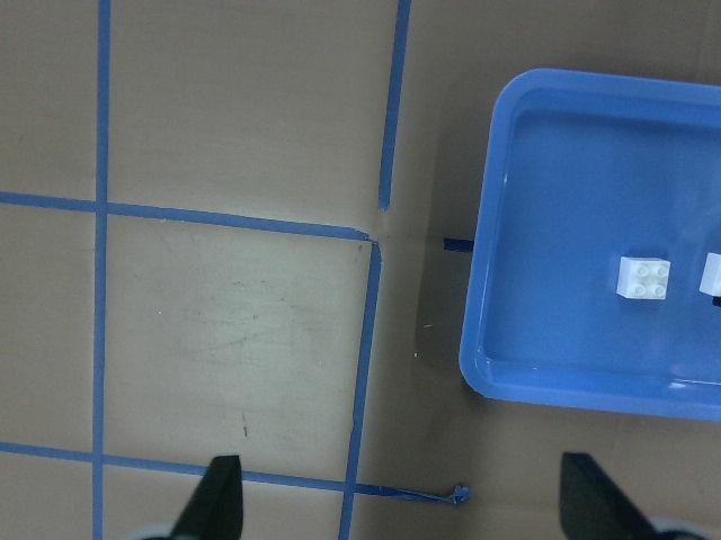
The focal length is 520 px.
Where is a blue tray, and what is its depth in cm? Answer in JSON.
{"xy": [604, 162], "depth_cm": 43.1}
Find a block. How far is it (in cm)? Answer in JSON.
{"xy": [642, 276], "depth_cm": 42.6}
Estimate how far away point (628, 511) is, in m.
0.11
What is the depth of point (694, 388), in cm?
45.5
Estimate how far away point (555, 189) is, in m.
0.44
